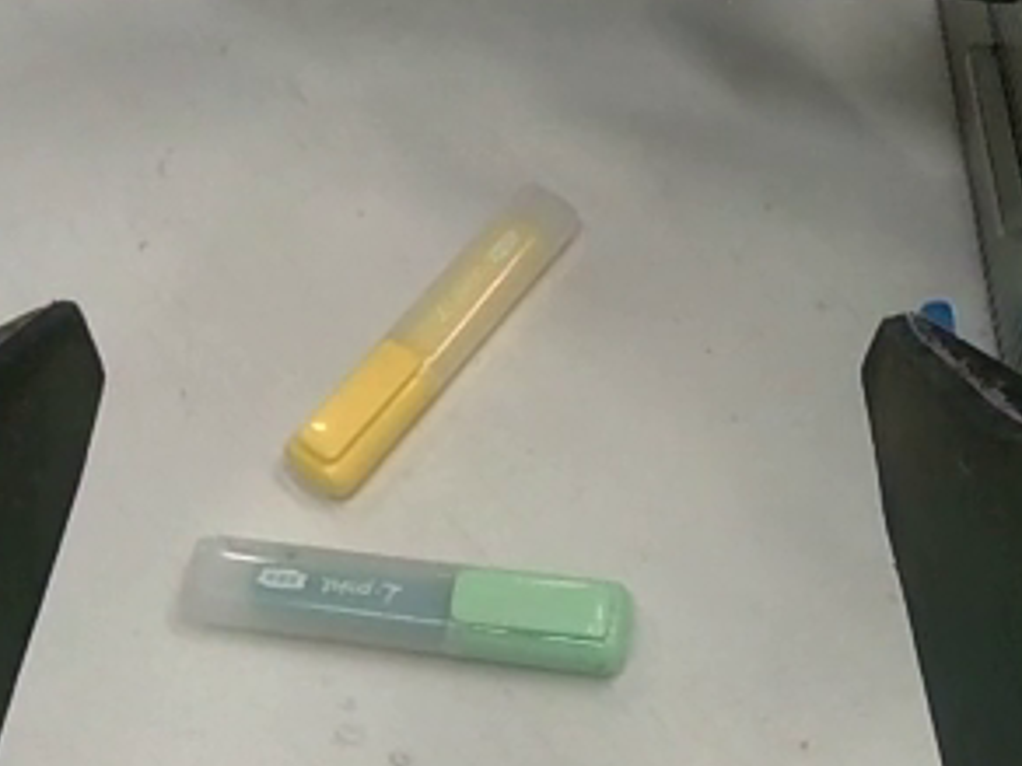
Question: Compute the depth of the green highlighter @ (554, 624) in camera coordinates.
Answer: 34.8 cm

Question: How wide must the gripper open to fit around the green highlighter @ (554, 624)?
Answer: 2.3 cm

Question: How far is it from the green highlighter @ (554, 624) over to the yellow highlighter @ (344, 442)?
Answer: 7.7 cm

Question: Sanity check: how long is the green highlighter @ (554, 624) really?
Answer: 11.9 cm

